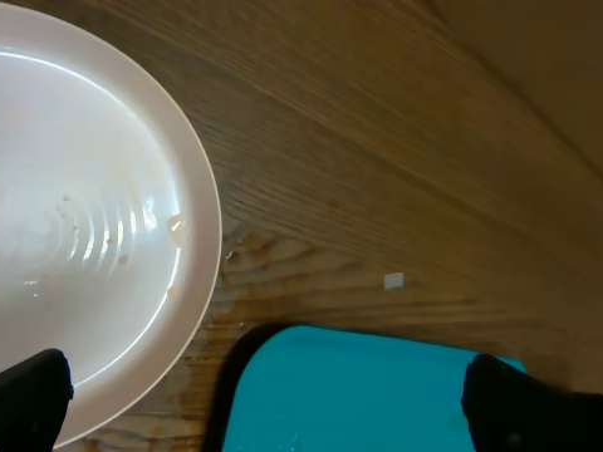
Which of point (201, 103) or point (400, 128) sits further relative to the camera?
point (400, 128)

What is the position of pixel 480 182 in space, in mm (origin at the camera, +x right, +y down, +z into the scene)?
(191, -46, 456)

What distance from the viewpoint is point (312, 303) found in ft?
0.985

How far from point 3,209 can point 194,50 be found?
13.7 centimetres

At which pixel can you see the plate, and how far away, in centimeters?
(1, 214), 17.4 centimeters

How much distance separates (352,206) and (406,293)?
102 mm

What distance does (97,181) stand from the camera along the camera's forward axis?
0.198 meters

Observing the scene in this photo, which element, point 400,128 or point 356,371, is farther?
point 400,128

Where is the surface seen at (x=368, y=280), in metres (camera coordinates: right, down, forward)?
(0.054, 0.045, 0.340)

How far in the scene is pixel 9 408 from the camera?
0.227 feet

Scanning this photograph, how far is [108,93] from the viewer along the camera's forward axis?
196 millimetres

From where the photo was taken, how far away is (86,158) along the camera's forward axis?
7.66 inches

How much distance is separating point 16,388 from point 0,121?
0.151m

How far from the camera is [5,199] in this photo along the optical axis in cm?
17.4

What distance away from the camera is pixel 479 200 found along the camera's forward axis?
0.454m

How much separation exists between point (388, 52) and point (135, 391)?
32.2 centimetres

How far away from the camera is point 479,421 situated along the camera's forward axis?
0.305 ft

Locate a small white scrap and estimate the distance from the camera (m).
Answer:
(395, 281), 0.362 m

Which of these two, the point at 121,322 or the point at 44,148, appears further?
the point at 121,322
